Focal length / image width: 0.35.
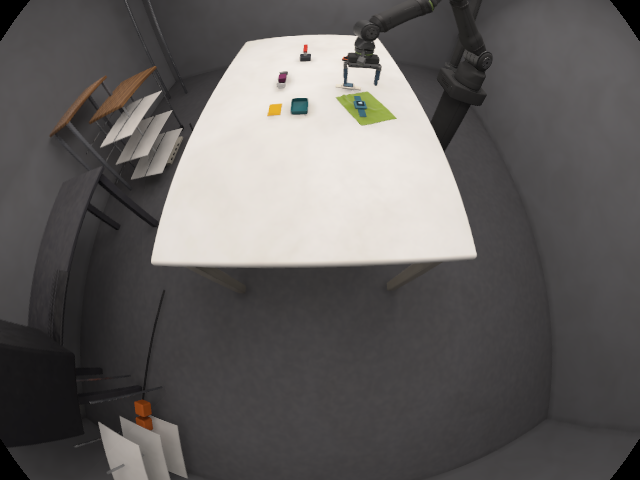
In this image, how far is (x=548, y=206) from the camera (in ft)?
3.920

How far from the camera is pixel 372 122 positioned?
2.477 ft

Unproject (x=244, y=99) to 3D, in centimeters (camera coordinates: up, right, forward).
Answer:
(62.3, -33.5, 83.4)

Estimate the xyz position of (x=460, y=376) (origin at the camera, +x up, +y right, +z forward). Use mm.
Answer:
(-851, 876, 1044)

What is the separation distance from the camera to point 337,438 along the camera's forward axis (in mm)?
939

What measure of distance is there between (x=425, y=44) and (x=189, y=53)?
3236 millimetres

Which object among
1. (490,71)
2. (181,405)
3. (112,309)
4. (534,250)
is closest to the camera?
(181,405)

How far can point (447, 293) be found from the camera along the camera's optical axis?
1249 mm

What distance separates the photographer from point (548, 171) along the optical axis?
3.739 feet

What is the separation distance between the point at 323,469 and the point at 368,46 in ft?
6.679

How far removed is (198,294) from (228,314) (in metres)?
0.247

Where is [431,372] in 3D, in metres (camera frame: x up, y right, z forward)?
(-0.785, 0.660, 1.072)

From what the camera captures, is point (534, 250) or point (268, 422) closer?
point (268, 422)

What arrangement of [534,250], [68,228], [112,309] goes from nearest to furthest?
1. [68,228]
2. [112,309]
3. [534,250]

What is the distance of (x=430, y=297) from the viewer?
1.245 m

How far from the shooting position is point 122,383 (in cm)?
97.7

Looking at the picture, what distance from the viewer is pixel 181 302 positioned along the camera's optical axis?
1236 mm

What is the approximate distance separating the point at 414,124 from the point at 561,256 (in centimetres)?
168.6

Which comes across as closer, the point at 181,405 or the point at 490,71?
the point at 181,405

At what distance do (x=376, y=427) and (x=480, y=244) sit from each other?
1403 millimetres

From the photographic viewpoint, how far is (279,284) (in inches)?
50.74

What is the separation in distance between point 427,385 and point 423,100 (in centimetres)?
263.4

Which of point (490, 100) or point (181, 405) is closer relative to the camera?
point (181, 405)
